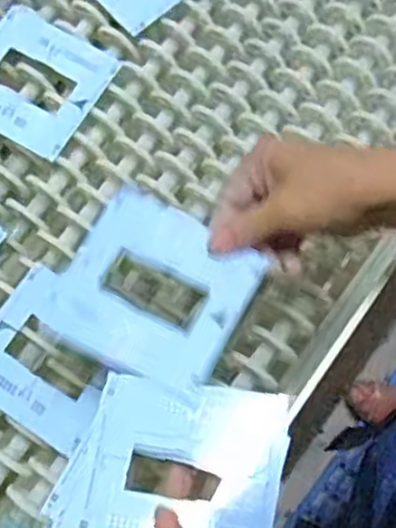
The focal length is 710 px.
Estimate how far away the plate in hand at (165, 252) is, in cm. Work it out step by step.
Opposite edges: (77, 251), (230, 336)
Physical span ≈ 11.0 cm
Apparent span = √((230 - 77)² + (336 - 251)²) = 175 px
Distance = focal length · physical span / apparent span = 710 · 11.0 / 175 = 44.6 cm
